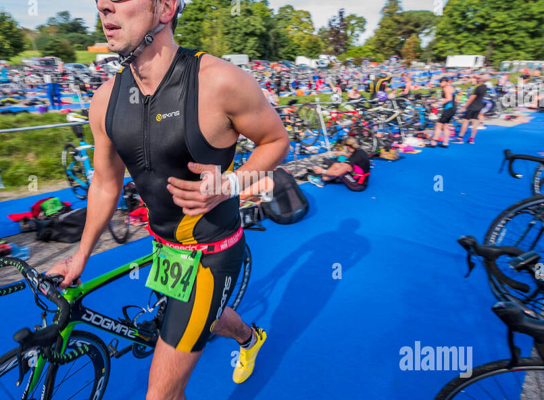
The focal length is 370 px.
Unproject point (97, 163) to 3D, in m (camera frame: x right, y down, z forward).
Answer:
(-1.07, -0.22, 2.14)

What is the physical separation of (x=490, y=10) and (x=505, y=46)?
6.37 metres

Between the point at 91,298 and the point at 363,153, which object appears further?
the point at 363,153

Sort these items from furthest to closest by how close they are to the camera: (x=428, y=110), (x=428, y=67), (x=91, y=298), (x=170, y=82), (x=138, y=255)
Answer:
1. (x=428, y=67)
2. (x=428, y=110)
3. (x=138, y=255)
4. (x=91, y=298)
5. (x=170, y=82)

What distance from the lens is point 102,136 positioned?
2.03 m

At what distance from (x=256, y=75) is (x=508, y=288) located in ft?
87.3

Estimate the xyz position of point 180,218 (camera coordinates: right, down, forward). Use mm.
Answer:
(-516, 104, 1986)

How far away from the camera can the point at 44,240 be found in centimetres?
540

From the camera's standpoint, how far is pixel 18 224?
19.4 ft

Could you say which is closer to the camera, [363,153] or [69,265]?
[69,265]

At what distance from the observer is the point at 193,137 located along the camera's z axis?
1776 millimetres

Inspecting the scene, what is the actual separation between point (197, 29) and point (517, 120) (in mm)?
52487

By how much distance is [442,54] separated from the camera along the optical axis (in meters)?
70.3

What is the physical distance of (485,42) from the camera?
64.6 meters

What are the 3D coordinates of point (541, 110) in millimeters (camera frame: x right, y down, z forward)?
(15397, -5133, 23314)

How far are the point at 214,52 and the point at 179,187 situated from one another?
47.5m

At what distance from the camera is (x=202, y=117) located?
5.88 ft

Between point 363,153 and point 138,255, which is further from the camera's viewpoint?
point 363,153

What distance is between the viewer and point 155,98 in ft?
5.97

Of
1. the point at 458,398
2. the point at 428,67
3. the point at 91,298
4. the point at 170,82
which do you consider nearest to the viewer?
the point at 170,82

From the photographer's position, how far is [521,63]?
53.5m

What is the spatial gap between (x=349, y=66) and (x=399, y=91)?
37.4m

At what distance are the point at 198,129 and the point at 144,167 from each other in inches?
14.3
